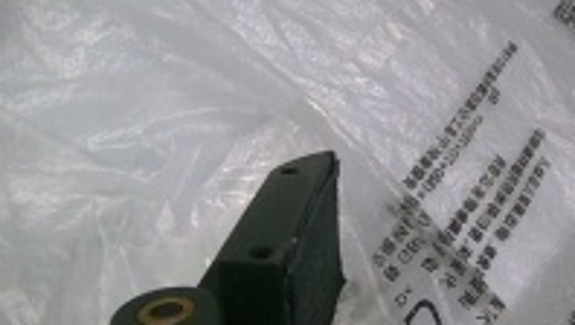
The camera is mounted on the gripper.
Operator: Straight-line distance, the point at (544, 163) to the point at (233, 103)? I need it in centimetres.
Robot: 8.2 cm or so.
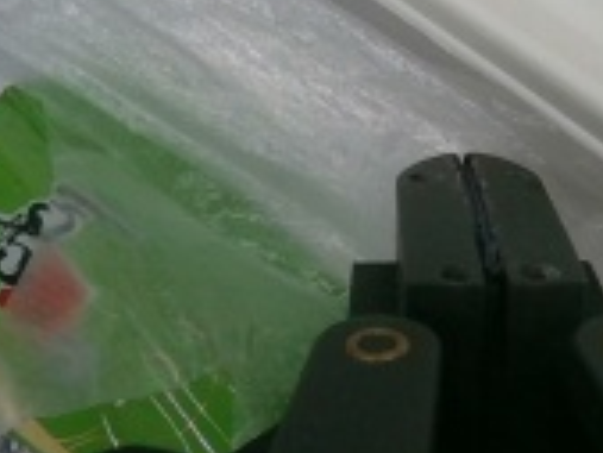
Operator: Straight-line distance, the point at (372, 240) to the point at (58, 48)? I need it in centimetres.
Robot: 6.1 cm or so.
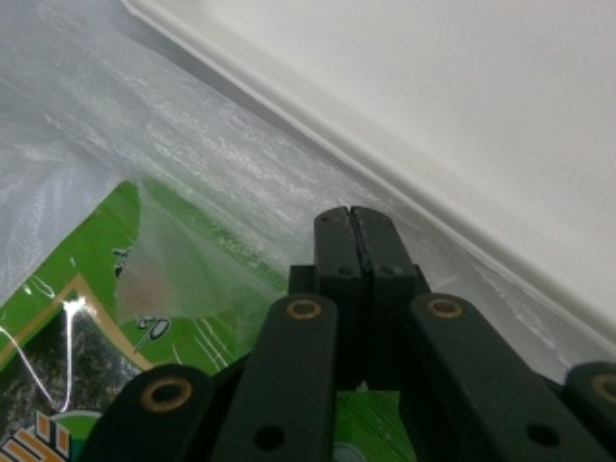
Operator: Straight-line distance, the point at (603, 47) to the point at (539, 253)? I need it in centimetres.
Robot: 7.5 cm or so.
